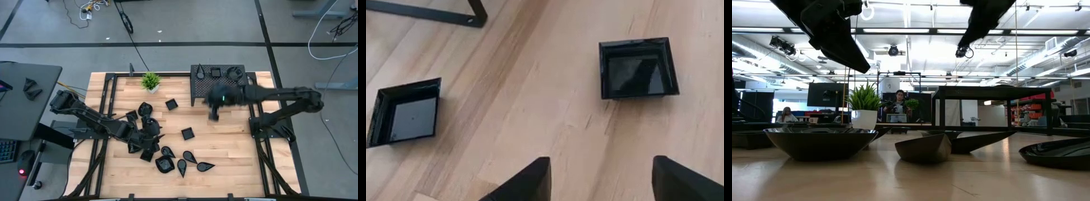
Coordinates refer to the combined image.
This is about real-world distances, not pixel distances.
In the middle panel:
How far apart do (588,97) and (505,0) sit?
17.0 centimetres

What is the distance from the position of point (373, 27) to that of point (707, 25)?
37.2cm

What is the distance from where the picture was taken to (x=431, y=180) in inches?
10.16

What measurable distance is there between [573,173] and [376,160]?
0.576 ft

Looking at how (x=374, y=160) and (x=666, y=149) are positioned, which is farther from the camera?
(x=374, y=160)

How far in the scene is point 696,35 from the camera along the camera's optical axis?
0.28 m

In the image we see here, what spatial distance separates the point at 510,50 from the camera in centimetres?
32.1

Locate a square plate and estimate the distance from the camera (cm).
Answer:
(639,69), 26.8 cm

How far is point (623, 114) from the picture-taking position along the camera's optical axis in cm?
25.4

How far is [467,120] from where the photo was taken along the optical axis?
0.28m

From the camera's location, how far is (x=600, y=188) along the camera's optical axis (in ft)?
0.73

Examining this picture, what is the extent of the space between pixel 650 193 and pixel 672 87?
90 mm

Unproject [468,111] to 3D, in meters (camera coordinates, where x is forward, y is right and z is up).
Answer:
(0.289, -0.068, -0.010)

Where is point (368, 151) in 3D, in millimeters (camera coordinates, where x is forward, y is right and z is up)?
(289, -157, -46)

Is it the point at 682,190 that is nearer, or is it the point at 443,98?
the point at 682,190

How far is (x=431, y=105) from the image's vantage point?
296mm

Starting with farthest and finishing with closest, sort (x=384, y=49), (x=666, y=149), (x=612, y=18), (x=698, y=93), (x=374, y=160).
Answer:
1. (x=384, y=49)
2. (x=612, y=18)
3. (x=374, y=160)
4. (x=698, y=93)
5. (x=666, y=149)

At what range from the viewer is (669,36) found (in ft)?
0.95
